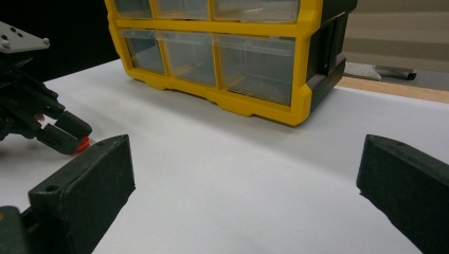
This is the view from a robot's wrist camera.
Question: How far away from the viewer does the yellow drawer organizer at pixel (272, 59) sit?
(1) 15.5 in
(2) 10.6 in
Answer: 2

